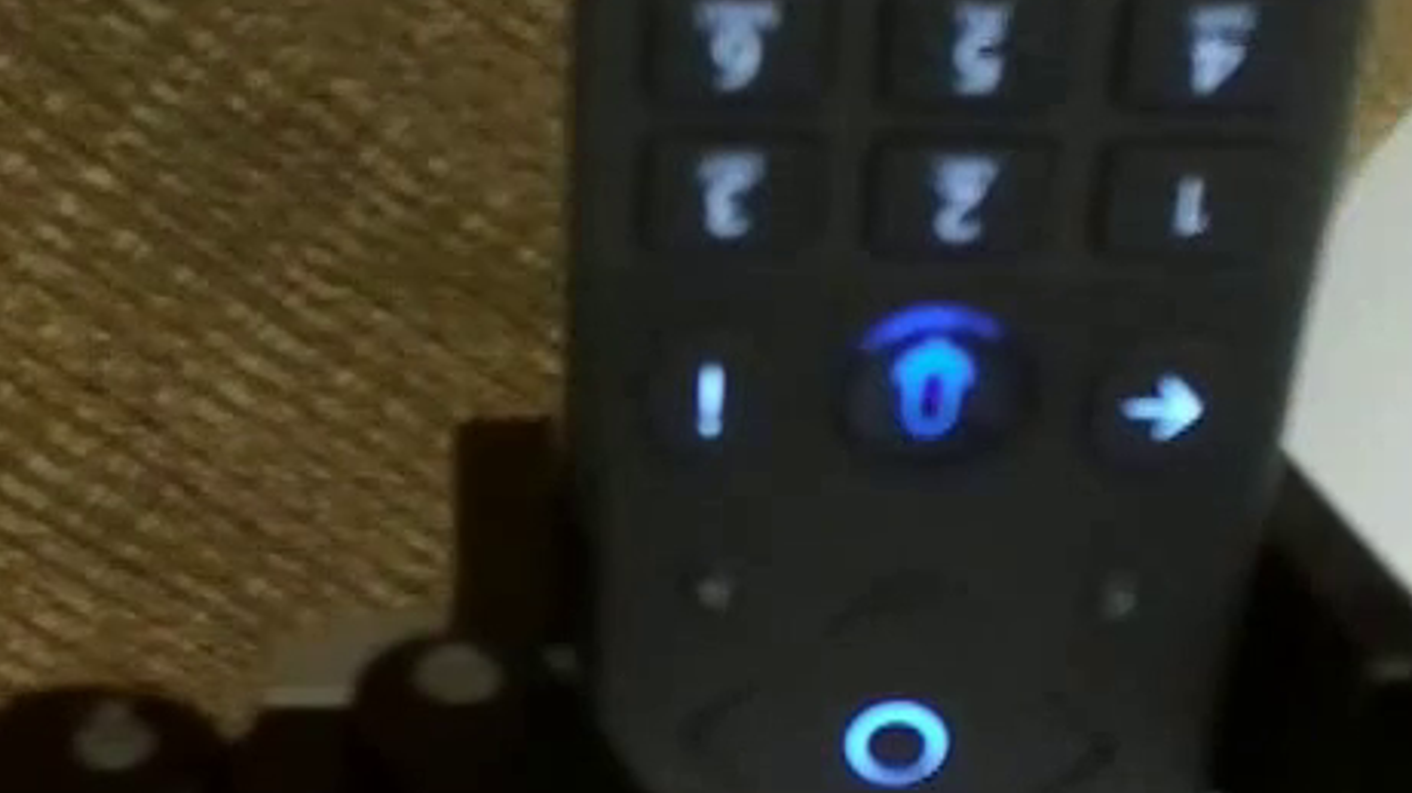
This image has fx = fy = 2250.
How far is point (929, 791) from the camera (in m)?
0.15
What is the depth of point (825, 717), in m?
0.15
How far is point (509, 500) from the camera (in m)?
0.15
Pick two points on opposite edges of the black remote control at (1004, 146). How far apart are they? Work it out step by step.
True size ≈ 4.4 cm
Edge pixels: (574, 136), (1340, 154)
Apparent size = sqrt((1340 - 574)^2 + (154 - 136)^2) = 766 px
